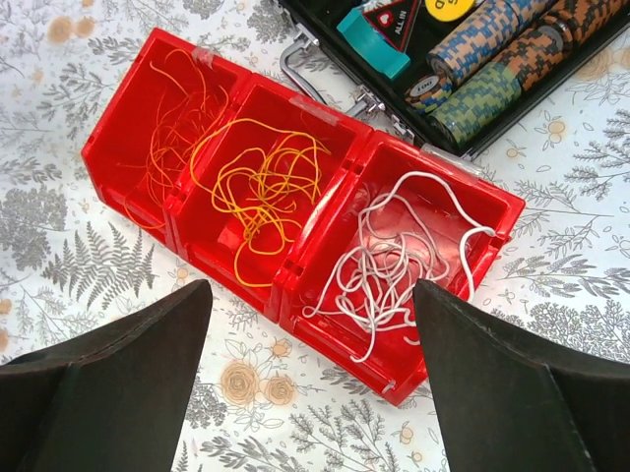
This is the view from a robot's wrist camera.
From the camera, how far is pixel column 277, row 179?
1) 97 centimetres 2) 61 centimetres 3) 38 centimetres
3
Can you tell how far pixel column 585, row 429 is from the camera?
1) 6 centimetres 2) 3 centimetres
1
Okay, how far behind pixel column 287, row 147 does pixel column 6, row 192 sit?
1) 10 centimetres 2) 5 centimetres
1
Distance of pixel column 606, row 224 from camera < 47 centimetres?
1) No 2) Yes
2
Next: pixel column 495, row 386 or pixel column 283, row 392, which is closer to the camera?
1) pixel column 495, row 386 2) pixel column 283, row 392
1
